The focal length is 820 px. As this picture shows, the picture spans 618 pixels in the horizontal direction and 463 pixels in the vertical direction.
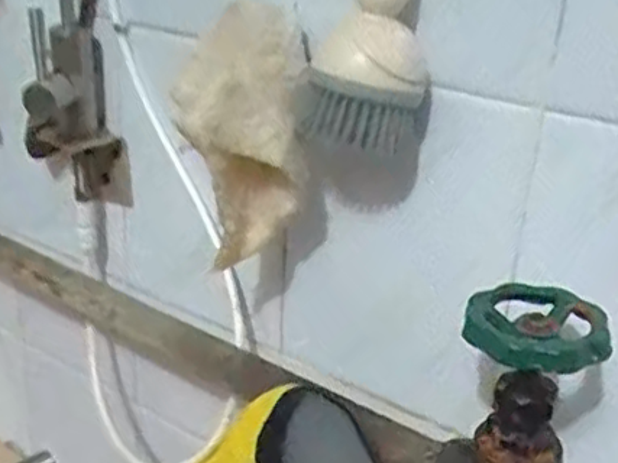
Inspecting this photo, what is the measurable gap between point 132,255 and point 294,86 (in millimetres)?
256

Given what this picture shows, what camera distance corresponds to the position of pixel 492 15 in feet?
1.289

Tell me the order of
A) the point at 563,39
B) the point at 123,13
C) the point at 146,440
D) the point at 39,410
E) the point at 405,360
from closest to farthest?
the point at 563,39 < the point at 405,360 < the point at 123,13 < the point at 146,440 < the point at 39,410

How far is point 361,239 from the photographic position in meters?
0.476

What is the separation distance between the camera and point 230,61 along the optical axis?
41.3 cm

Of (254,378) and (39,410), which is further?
(39,410)

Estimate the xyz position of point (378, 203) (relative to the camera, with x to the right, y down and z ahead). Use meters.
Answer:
(0.039, -0.016, 0.463)

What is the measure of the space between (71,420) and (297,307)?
1.677 feet

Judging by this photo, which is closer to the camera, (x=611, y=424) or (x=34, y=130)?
(x=611, y=424)

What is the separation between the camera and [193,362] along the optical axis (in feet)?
1.635

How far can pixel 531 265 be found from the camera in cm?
41.8

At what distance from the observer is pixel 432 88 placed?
414mm

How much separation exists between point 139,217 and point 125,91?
94 mm

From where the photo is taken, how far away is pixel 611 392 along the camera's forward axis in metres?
0.413

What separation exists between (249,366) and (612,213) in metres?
0.223

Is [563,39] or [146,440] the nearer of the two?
[563,39]

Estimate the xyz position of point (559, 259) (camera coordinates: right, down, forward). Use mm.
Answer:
(123, 14, 408)

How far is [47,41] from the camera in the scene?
520mm

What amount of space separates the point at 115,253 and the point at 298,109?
26.0cm

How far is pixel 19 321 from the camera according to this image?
81.4cm

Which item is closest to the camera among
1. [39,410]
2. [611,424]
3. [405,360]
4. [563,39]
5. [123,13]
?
[563,39]

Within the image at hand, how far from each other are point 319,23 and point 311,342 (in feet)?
0.659

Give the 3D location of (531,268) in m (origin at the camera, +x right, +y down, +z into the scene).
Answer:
(0.113, 0.019, 0.419)
